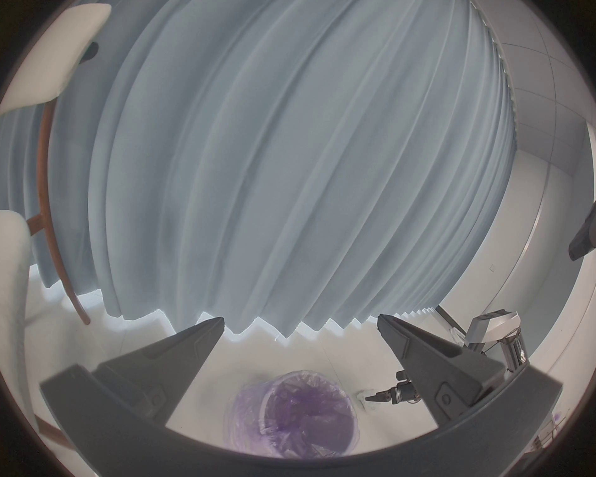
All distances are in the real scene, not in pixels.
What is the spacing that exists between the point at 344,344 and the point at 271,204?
2.557ft

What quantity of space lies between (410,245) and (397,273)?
214 millimetres

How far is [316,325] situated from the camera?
701 millimetres

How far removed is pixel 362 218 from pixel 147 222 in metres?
0.552

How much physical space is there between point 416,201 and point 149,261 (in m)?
0.932

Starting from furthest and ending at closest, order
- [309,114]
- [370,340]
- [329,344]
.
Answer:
[370,340] > [329,344] > [309,114]

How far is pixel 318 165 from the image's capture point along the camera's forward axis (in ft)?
1.092

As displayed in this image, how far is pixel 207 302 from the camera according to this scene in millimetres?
508

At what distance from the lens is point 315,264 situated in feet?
1.695

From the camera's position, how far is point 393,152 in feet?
1.254

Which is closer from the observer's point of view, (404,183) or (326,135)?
(326,135)

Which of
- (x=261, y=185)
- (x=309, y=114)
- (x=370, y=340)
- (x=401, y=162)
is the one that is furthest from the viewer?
(x=370, y=340)

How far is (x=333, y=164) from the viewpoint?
427mm

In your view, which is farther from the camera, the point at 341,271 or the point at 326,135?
the point at 341,271

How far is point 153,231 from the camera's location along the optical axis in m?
0.322

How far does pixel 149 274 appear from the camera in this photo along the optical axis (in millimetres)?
353

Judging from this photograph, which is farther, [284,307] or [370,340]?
[370,340]

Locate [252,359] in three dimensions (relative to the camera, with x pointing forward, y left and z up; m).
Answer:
(0.494, 0.162, -0.435)

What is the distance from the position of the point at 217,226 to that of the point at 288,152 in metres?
0.244

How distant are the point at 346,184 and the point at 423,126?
374 millimetres

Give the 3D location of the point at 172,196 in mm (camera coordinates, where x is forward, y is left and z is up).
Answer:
(317, 294, 100)

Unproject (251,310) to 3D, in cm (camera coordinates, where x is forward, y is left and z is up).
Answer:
(51.5, 15.6, -24.4)

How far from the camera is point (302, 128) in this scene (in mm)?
316
